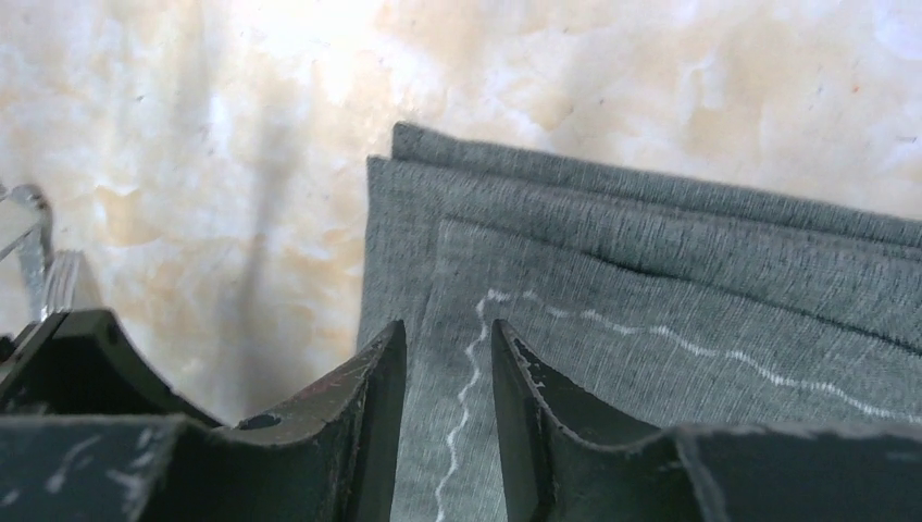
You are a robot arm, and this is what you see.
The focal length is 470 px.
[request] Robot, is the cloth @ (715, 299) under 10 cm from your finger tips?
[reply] yes
